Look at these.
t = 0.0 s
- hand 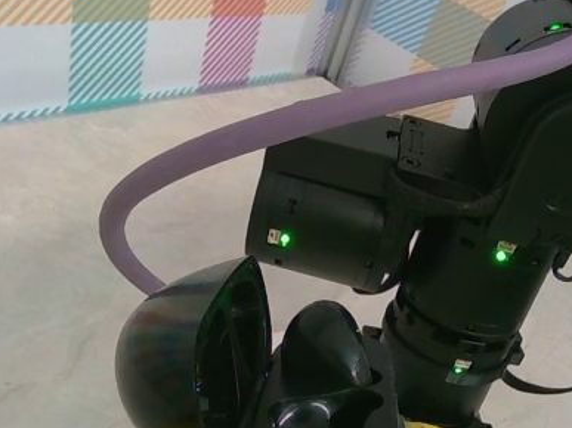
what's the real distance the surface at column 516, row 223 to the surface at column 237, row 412 14.7 centimetres
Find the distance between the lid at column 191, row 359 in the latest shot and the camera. 7.0 centimetres
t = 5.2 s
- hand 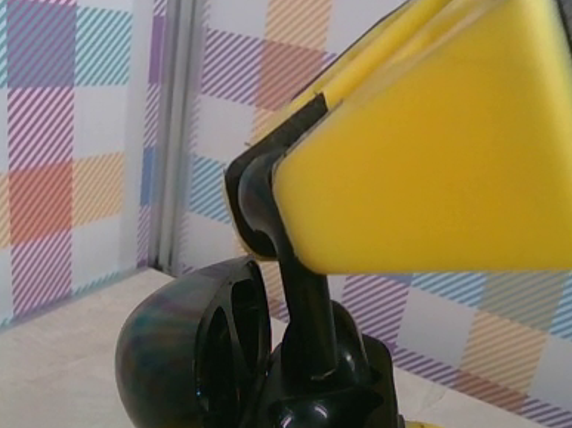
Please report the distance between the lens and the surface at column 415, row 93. 6.3 centimetres
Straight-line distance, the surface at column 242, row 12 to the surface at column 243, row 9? 0.4 centimetres
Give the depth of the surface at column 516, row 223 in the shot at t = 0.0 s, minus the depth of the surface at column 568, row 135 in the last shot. 13.4 centimetres
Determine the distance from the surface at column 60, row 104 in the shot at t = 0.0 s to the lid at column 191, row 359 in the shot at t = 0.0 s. 60.9 centimetres
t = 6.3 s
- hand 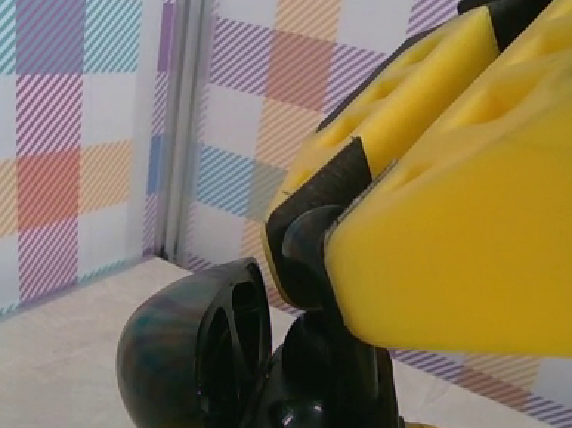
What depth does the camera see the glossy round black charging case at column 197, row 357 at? 6.6 centimetres
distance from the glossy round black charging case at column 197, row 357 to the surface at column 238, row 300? 2.2 centimetres
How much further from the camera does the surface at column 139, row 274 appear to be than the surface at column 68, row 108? 10.5 centimetres
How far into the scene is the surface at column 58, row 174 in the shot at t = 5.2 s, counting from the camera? 70.6 centimetres
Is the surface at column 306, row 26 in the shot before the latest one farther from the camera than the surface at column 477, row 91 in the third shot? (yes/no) yes
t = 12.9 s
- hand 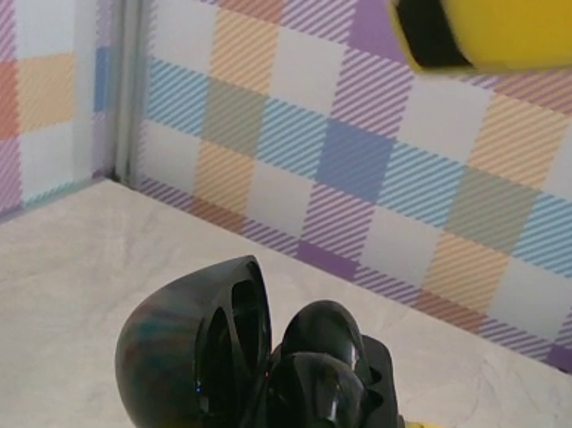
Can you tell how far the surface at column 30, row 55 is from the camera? 67.9 centimetres
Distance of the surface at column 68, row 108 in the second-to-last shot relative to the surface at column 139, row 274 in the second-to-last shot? 23.6 centimetres
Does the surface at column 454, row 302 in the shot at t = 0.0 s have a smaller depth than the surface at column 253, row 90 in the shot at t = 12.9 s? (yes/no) yes
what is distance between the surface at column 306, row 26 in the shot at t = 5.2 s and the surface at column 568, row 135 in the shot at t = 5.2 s 71.9 centimetres
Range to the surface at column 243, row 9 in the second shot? 77.9 centimetres
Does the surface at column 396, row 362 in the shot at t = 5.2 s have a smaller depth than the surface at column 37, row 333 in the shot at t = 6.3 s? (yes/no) no
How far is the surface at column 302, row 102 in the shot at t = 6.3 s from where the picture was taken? 77.1 centimetres
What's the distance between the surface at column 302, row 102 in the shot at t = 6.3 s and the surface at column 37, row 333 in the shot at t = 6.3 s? 42.1 centimetres
